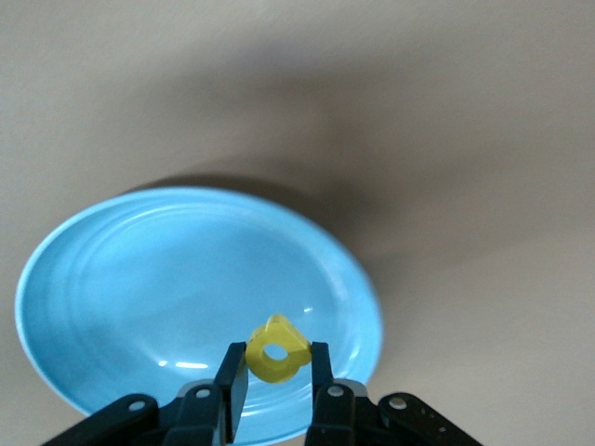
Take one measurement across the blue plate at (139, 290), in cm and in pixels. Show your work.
Real size: about 18.0 cm
Edges: (16, 313), (363, 273)
Size in the image = sqrt((363 - 16)^2 + (313 - 273)^2) = 349 px
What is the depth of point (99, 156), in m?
0.175
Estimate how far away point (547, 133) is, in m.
0.178
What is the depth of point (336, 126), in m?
0.173
